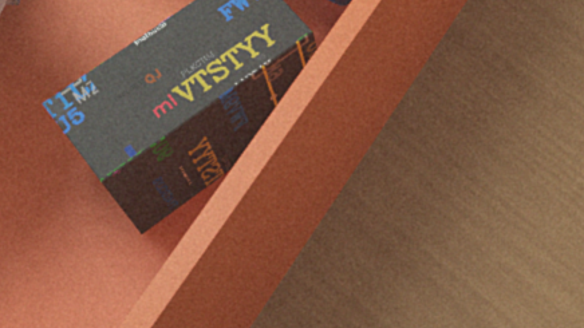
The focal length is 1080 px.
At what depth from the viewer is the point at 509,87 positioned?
0.645m

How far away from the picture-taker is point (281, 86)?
610mm

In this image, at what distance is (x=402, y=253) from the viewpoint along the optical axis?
0.612 meters

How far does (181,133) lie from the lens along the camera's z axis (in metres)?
0.581

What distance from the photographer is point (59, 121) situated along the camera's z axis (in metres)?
0.586

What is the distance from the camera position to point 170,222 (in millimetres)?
638

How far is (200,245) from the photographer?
1.646 ft

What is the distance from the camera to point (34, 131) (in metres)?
0.677
